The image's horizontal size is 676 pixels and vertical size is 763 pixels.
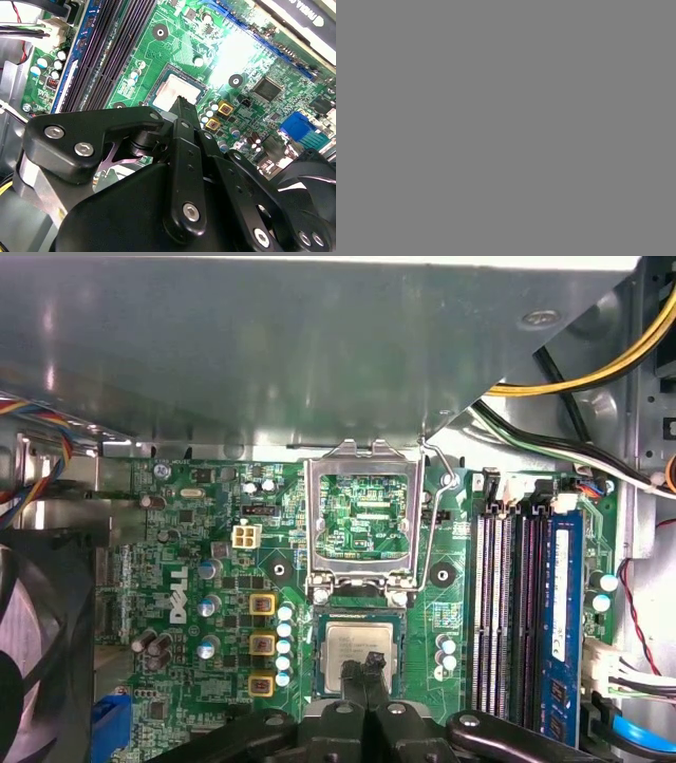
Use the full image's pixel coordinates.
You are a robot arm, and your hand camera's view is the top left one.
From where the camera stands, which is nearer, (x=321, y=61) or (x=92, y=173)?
(x=92, y=173)

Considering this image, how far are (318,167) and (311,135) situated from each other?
0.134ft

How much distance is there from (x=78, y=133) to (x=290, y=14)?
0.334 feet

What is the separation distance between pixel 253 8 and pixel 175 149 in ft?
0.229

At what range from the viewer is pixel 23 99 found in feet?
0.614

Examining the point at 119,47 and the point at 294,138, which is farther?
the point at 294,138

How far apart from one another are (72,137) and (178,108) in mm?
91

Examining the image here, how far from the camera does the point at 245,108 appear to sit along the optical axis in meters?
0.192

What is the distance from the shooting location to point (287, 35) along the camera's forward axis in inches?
3.69

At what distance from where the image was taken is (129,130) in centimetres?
10.1

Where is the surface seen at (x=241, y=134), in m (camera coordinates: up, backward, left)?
(-0.010, -0.207, -0.074)

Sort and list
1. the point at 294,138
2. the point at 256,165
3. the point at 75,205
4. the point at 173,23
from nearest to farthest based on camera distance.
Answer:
the point at 75,205 < the point at 173,23 < the point at 294,138 < the point at 256,165

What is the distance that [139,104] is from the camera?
19.0 centimetres

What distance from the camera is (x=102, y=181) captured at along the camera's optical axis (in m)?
0.198

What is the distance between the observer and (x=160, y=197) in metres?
0.074

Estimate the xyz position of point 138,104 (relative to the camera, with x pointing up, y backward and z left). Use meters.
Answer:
(0.018, -0.190, 0.026)

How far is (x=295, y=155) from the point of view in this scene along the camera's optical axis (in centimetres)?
19.3
